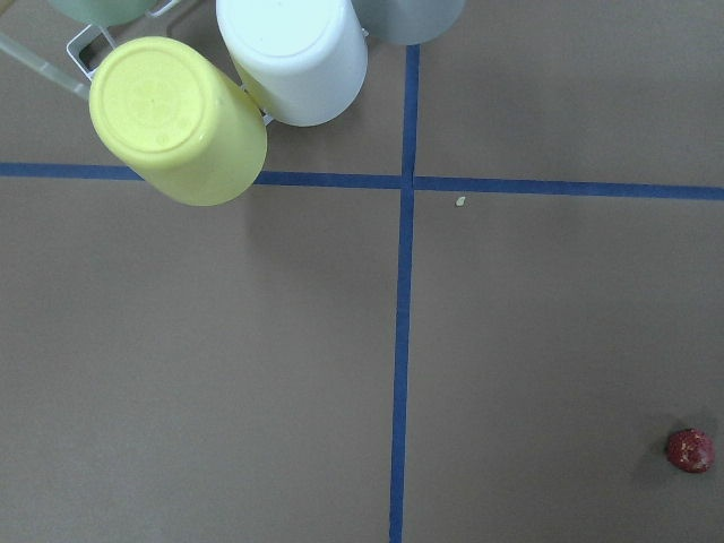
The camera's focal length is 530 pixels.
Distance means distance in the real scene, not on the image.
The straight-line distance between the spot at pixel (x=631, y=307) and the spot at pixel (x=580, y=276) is 44 millimeters.
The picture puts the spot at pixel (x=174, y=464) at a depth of 388 millimeters.
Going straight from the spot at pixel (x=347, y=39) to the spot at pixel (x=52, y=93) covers 257 millimeters.
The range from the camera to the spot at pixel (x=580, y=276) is 387 millimeters.
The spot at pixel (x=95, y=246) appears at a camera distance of 384 millimeters.
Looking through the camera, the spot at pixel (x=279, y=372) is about 387 millimeters away.
